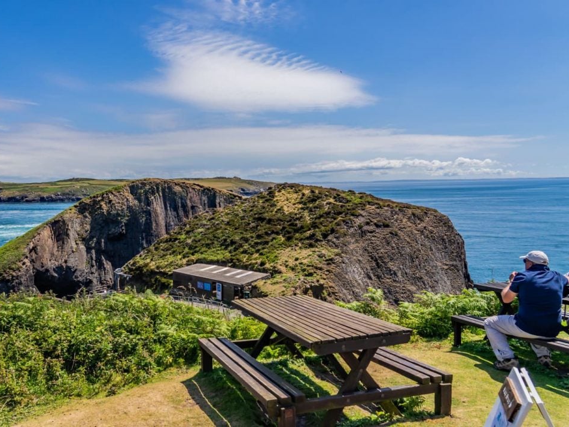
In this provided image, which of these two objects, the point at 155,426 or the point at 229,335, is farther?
the point at 229,335

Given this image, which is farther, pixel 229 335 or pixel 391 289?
pixel 391 289

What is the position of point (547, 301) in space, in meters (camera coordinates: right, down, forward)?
(3.53, 1.18, 6.06)

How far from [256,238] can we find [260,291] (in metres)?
13.2

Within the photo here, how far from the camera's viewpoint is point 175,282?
3349cm

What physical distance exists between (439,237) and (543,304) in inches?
1552

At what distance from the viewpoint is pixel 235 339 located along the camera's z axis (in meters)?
8.14

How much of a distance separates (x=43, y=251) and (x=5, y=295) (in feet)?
183

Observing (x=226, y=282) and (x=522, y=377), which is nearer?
(x=522, y=377)

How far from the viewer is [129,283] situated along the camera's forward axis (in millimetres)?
42391

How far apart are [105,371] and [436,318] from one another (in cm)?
619

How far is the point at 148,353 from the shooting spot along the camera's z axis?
23.5 feet

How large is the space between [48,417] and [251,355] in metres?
2.79

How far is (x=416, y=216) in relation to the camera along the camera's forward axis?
4435 centimetres

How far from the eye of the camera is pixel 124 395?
20.2 ft

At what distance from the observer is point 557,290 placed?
600cm

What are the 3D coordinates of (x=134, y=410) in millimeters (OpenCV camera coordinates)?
(-1842, 2426, 5631)

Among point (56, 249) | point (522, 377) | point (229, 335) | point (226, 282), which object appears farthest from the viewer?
point (56, 249)

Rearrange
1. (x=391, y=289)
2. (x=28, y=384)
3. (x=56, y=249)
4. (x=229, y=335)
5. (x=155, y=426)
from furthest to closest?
(x=56, y=249) → (x=391, y=289) → (x=229, y=335) → (x=28, y=384) → (x=155, y=426)

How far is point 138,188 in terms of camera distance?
77.7m

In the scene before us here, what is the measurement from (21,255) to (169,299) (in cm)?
5417

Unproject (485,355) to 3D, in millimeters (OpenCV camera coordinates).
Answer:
(3435, 2424, 7726)

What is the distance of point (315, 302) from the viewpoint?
706cm
